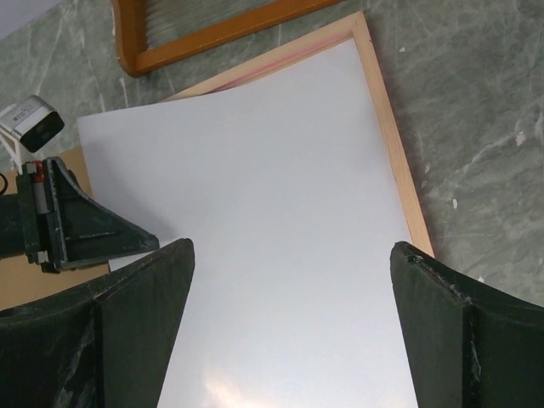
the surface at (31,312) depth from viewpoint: 3.2 in
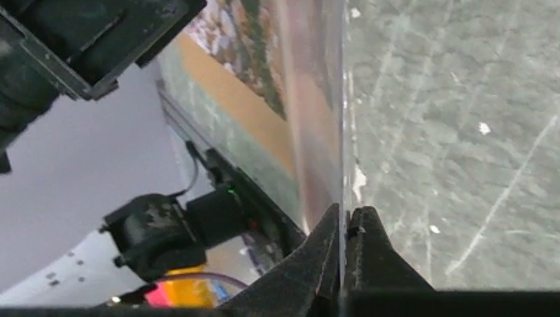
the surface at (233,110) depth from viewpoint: 23.0 in
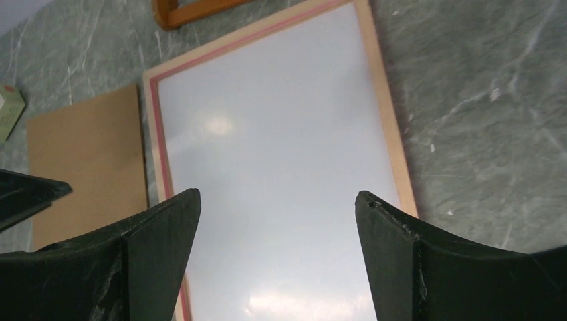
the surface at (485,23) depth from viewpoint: 11.2 in
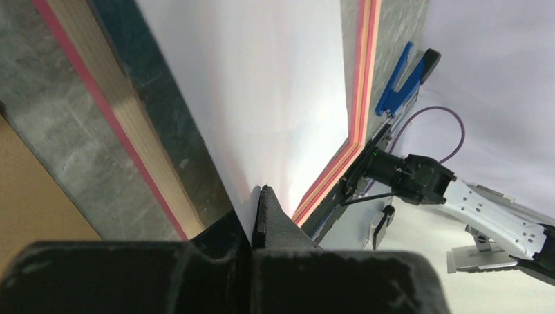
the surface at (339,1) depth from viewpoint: 12.5 in
